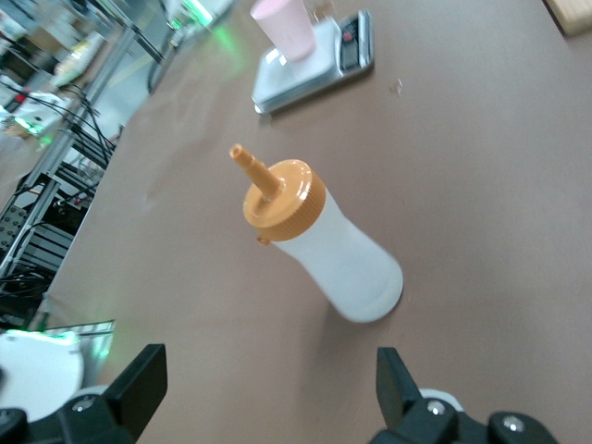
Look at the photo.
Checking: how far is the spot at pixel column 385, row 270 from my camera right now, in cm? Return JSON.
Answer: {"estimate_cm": 29.8}
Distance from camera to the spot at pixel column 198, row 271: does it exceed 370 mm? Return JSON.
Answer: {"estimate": true}
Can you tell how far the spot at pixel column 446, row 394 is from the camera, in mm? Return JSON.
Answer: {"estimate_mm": 258}
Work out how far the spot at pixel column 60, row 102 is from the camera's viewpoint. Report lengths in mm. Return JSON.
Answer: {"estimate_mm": 1476}
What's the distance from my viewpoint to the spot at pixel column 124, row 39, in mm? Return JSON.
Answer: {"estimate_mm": 1732}
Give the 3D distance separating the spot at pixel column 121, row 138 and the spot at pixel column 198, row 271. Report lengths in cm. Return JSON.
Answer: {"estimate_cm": 61.5}
